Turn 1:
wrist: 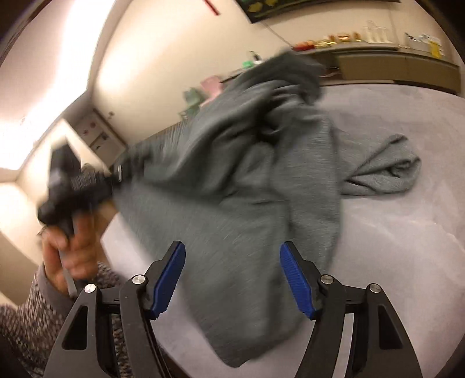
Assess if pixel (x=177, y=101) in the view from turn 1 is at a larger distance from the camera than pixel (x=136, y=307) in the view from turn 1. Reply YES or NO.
YES.
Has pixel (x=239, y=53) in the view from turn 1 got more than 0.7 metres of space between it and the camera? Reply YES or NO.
YES.
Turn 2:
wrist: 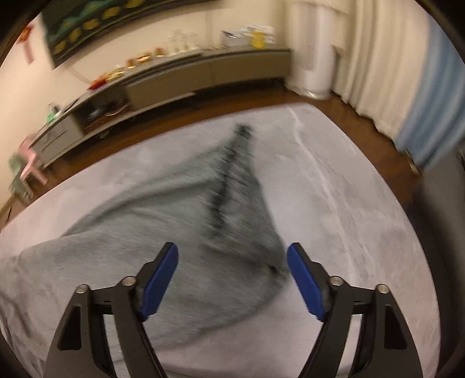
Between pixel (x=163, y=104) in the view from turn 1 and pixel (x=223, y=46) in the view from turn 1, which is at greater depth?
Pixel (x=163, y=104) in the view from turn 1.
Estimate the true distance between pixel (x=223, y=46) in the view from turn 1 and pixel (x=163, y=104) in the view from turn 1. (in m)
1.6 metres.
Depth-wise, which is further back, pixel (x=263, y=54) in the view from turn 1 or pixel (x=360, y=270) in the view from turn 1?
Pixel (x=263, y=54) in the view from turn 1.
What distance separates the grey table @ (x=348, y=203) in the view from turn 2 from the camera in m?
0.2 metres.
